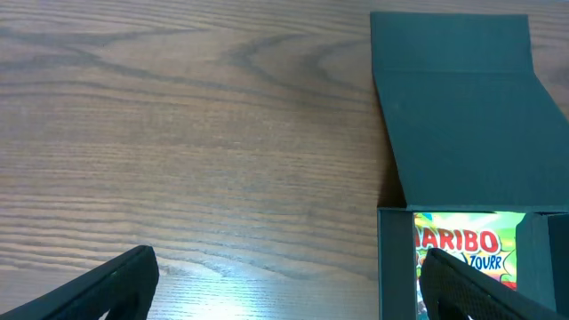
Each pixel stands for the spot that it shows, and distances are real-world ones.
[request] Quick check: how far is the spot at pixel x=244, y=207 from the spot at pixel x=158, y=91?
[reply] 172 millimeters
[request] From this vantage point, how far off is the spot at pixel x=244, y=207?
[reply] 326 millimeters
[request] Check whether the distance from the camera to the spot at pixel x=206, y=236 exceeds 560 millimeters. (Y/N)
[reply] N
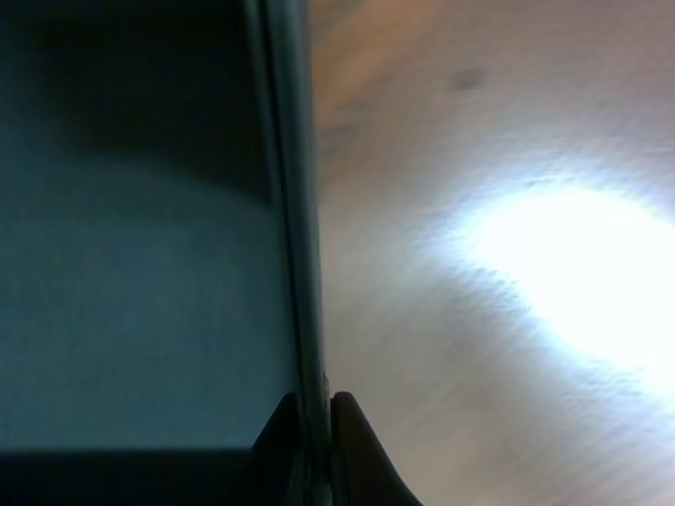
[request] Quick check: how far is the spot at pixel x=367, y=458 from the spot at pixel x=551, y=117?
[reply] 98 millimeters
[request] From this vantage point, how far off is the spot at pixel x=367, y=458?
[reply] 65 millimeters
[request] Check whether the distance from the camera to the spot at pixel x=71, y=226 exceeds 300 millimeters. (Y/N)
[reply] N
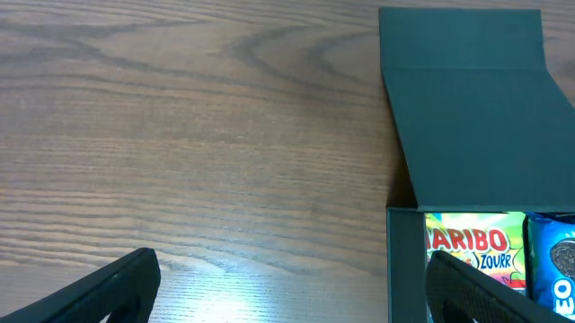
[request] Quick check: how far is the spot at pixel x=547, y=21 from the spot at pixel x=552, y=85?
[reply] 88 millimeters
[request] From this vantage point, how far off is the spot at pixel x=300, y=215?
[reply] 325 millimeters
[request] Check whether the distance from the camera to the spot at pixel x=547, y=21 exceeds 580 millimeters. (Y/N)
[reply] N
